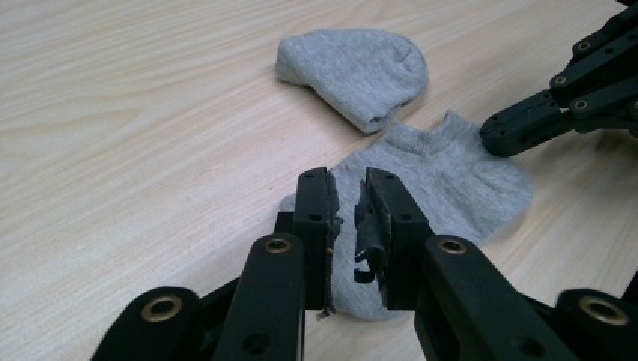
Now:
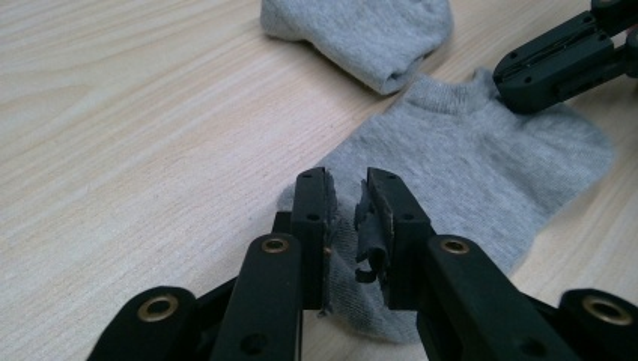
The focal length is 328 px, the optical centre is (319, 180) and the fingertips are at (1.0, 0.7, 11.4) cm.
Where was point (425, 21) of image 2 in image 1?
[404, 78]
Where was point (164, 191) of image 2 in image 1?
[194, 195]
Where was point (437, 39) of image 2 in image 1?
[412, 92]
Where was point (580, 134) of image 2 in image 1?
[512, 178]
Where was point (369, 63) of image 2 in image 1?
[356, 109]
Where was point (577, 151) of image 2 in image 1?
[507, 190]
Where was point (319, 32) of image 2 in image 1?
[320, 82]
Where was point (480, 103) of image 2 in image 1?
[443, 145]
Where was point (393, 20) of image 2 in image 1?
[379, 75]
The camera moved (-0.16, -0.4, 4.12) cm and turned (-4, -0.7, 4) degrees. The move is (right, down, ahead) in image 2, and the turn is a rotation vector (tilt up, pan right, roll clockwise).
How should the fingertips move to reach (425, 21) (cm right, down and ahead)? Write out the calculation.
Match in image 1: (404, 78)
Lens distortion: small
Without the rotation = (404, 78) rotated by (4, 0.7, -4) degrees = (402, 46)
Shift in y = 46 − 21 = 25 px
Pixels from centre = 46 − 180 = -134 px
Depth = (focal length × move down − pixels from centre × move ahead) / shift = (328 × (-0.4) − (-134) × 4.12) / 25 = (-131.2 − (-552.08)) / 25 = 420.88 / 25 = 16.8 cm
Right of the camera = (x − centre x) × depth / focal length = (425 − 319) × 16.8 / 328 = 5.4 cm
Down from the camera = (y − centre y) × depth / focal length = (21 − 180) × 16.8 / 328 = -8.1 cm
From the fingertips = (right, down, depth) − fingertips = (5.4, -8.1, 16.8) − (1.0, 0.7, 11.4) = (4.4, -8.8, 5.4) cm
Would closing now pinch that exact spot? no
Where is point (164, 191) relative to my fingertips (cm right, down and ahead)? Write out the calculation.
Match in image 1: (194, 195)
Lens distortion: small
Without the rotation = (194, 195) rotated by (4, 0.7, -4) degrees = (199, 181)
Shift in x = 199 − 164 = 35 px
Pixels from centre = 199 − 319 = -120 px
Depth = (focal length × move right − pixels from centre × move ahead) / shift = (328 × (-0.16) − (-120) × 4.12) / 35 = (-52.48 − (-494.4)) / 35 = 441.92 / 35 = 12.6 cm
Right of the camera = (x − centre x) × depth / focal length = (164 − 319) × 12.6 / 328 = -6.0 cm
Down from the camera = (y − centre y) × depth / focal length = (191 − 180) × 12.6 / 328 = 0.4 cm
From the fingertips = (right, down, depth) − fingertips = (-6.0, 0.4, 12.6) − (1.0, 0.7, 11.4) = (-7.0, -0.3, 1.2) cm
Would closing now pinch that exact spot? no
